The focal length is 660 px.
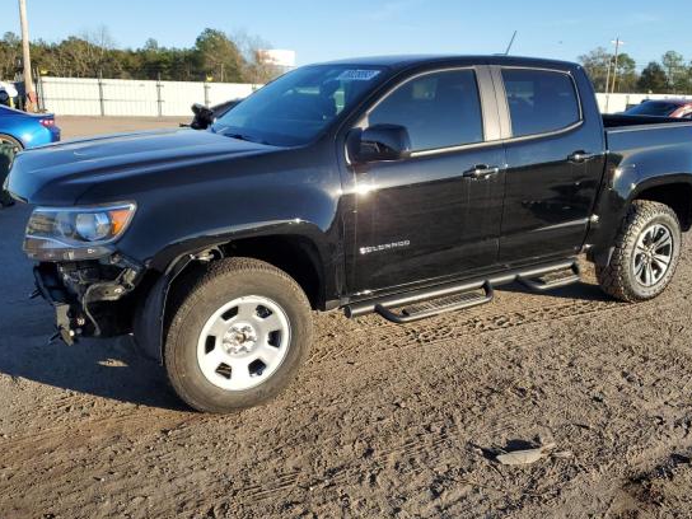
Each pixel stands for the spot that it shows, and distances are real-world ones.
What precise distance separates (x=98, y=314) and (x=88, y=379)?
848 millimetres

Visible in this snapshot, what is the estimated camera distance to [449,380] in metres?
4.04

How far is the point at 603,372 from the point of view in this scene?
4.17 m

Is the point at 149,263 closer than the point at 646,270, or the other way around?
the point at 149,263

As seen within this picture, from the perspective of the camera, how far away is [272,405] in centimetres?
376

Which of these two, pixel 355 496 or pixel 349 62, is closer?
pixel 355 496

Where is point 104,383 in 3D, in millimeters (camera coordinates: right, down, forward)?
(-1448, 744, 3989)

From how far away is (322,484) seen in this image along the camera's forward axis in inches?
118

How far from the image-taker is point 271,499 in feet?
9.46

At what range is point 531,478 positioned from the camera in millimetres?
3026

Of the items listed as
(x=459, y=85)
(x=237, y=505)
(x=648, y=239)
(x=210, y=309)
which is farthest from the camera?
(x=648, y=239)

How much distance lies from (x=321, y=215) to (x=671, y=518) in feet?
7.23

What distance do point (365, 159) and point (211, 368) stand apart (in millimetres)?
1446

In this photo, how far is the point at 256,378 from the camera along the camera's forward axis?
3.67m

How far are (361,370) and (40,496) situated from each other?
6.43ft

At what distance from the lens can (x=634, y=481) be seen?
2.99 m

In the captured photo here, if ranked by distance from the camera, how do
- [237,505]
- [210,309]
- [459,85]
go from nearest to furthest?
[237,505] → [210,309] → [459,85]

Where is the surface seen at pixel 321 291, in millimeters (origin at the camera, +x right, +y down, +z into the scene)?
(-146, 191, 3890)

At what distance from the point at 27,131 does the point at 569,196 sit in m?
9.69

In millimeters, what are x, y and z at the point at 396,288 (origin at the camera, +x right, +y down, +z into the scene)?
(318, 180, 4144)

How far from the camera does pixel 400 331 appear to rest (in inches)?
191

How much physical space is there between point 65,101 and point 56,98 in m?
0.55

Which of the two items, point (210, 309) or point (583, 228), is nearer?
point (210, 309)
